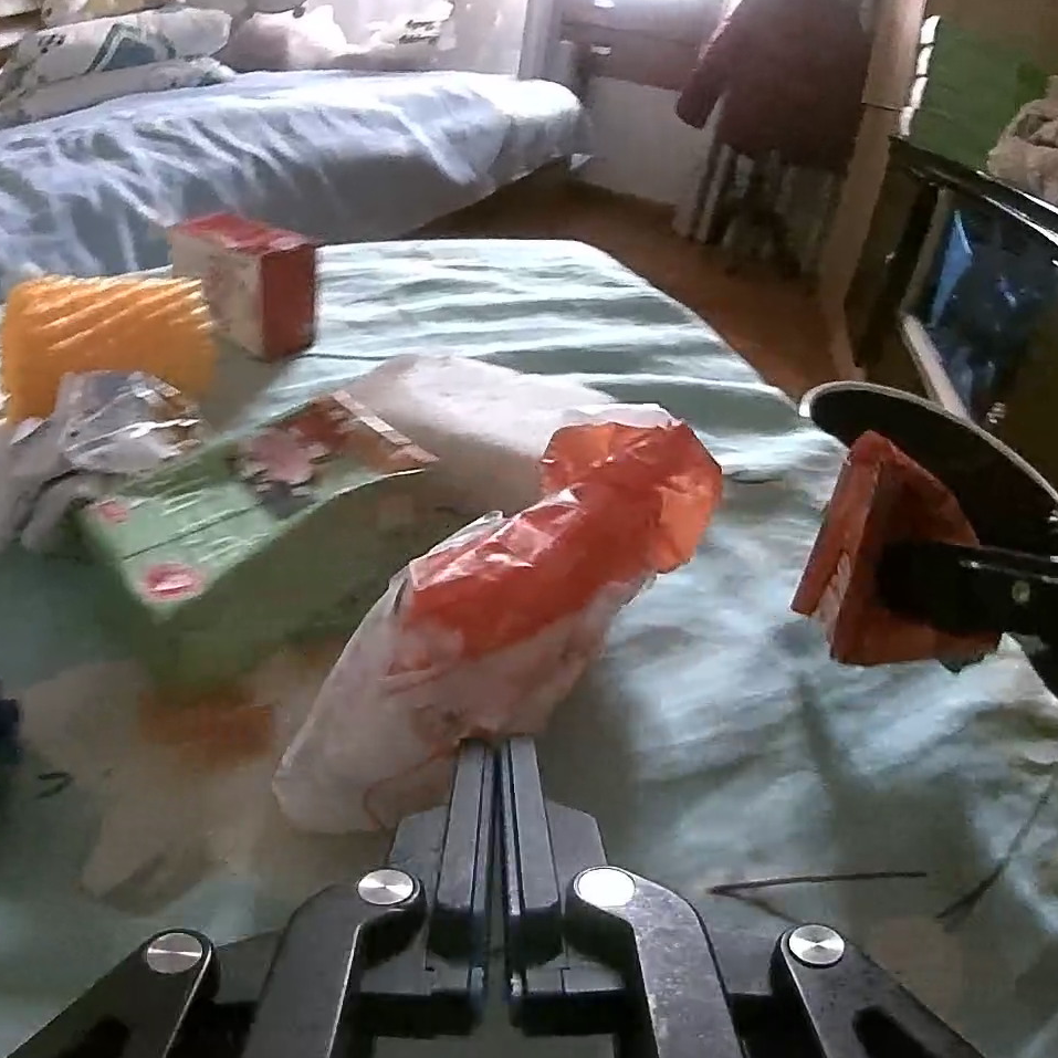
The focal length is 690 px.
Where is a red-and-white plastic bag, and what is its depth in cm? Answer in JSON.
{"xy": [492, 626], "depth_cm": 12.7}
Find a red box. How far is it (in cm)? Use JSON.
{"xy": [258, 271], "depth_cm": 24.1}
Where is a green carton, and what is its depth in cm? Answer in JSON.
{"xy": [264, 541], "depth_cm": 14.7}
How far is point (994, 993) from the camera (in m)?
0.107
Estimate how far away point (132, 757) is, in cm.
13.9
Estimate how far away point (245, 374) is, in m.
0.260
